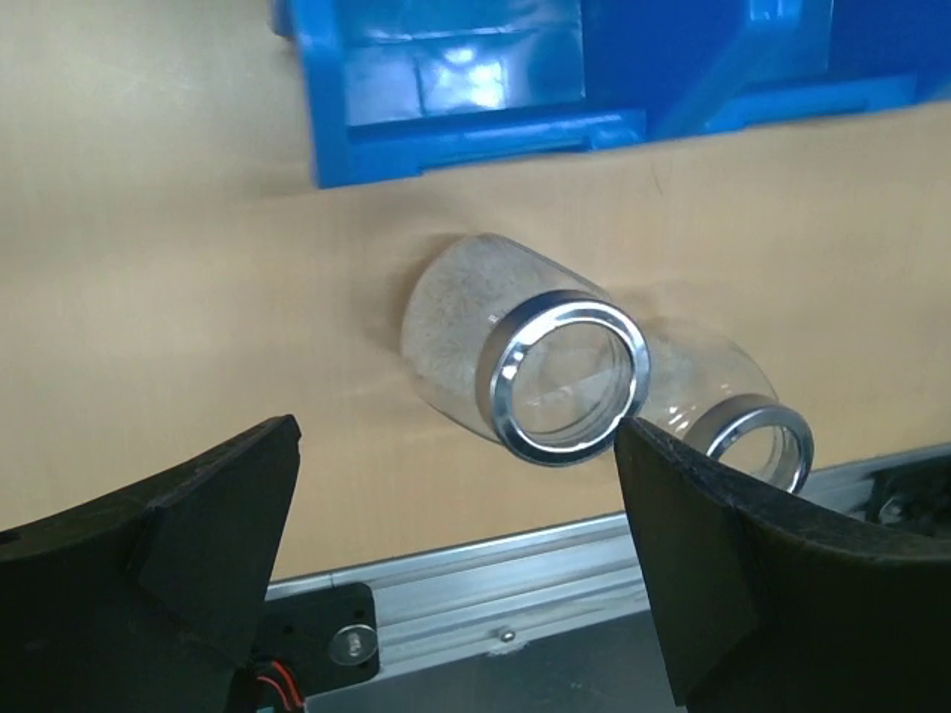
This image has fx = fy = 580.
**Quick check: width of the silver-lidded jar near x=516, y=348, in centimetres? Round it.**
It measures about 8 cm.

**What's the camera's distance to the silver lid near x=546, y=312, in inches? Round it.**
I'd estimate 8 in.

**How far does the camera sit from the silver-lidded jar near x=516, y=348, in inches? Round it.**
Its depth is about 8 in.

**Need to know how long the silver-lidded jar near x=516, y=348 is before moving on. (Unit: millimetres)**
I'd guess 107 mm.

